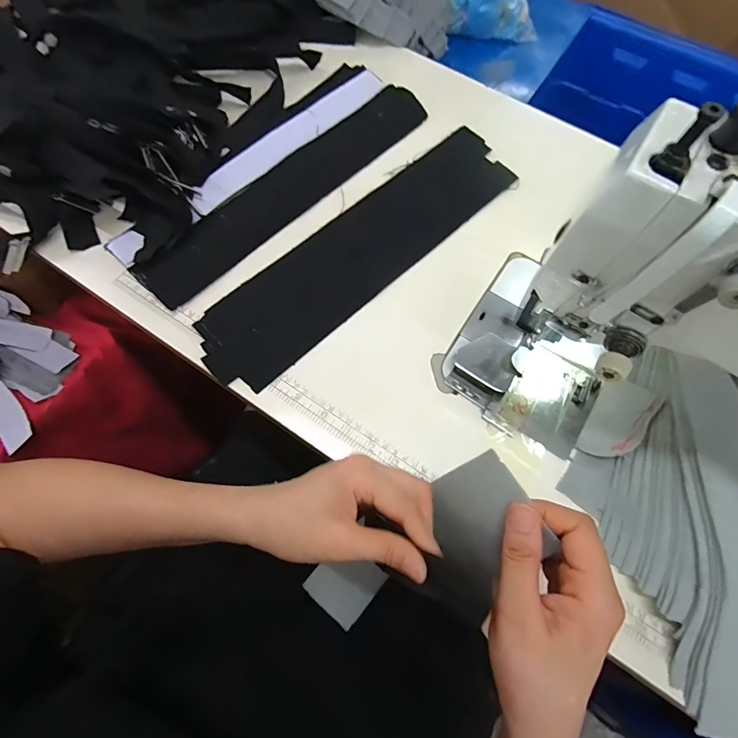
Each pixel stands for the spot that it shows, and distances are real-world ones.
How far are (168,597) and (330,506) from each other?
31.5cm

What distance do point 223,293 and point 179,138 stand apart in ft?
0.632

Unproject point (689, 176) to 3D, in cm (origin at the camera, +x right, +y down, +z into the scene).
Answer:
(15.7, -9.4, 19.1)

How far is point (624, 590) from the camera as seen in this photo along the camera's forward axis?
1.054 feet

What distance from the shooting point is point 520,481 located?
0.349m

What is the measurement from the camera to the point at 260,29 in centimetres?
53.4

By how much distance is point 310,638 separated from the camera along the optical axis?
1.501 feet

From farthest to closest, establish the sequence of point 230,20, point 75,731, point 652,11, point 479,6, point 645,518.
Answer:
point 652,11
point 479,6
point 230,20
point 75,731
point 645,518

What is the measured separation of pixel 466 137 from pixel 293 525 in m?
0.496

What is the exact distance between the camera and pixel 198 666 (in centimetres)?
42.6

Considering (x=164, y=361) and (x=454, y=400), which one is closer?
(x=454, y=400)

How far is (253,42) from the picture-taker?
0.531 m

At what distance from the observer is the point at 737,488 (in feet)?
1.071

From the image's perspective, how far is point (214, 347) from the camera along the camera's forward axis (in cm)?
37.1

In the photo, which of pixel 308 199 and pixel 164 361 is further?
pixel 164 361

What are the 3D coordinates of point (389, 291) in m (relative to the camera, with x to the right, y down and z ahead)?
(0.021, -0.082, 0.413)

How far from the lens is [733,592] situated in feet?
1.032

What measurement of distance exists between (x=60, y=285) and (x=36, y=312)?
0.151 feet

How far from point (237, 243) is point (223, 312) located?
8.3cm

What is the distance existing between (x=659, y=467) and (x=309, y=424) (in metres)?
0.307

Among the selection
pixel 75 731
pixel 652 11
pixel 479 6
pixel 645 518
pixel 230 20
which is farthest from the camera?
pixel 652 11

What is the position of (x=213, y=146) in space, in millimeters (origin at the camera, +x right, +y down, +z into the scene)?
(-183, -261, 460)

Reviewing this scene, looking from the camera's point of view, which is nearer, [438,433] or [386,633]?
[438,433]
